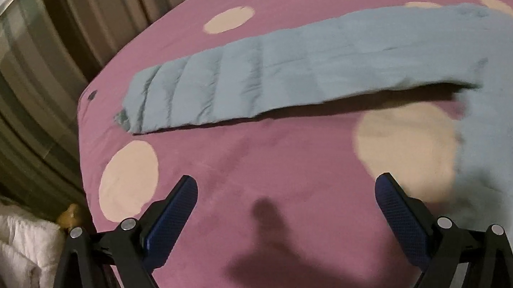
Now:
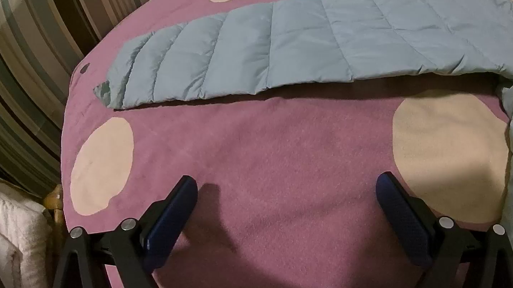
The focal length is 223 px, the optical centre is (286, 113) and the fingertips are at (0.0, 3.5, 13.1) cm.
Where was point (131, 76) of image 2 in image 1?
[146, 105]
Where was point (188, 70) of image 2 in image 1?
[197, 100]
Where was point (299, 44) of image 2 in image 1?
[283, 74]
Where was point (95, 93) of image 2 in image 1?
[116, 120]
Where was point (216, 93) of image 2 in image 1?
[222, 118]
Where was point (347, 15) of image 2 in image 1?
[321, 45]
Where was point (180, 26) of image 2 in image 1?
[184, 59]
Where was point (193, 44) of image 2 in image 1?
[199, 77]
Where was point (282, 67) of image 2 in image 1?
[271, 94]
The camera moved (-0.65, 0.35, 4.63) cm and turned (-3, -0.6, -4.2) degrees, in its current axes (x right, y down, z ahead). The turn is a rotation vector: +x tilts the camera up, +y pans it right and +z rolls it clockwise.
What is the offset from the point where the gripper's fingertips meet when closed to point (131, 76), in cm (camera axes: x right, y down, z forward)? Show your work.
In image 1: (146, 105)
Lens distortion: too large to triangulate
Depth ≈ 17.2 cm
Right of the camera ≈ -14.8 cm
Down from the camera ≈ -3.5 cm
From the fingertips = (right, down, depth) − fingertips = (-14.8, -3.5, 17.2) − (0.0, 3.5, 13.1) = (-14.8, -7.0, 4.1) cm
Between the fingers? no
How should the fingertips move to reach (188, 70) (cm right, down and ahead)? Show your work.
In image 1: (197, 100)
Lens distortion: too large to triangulate
Depth ≈ 16.1 cm
Right of the camera ≈ -7.7 cm
Down from the camera ≈ -3.4 cm
From the fingertips = (right, down, depth) − fingertips = (-7.7, -3.4, 16.1) − (0.0, 3.5, 13.1) = (-7.7, -6.9, 3.0) cm
Between the fingers? no
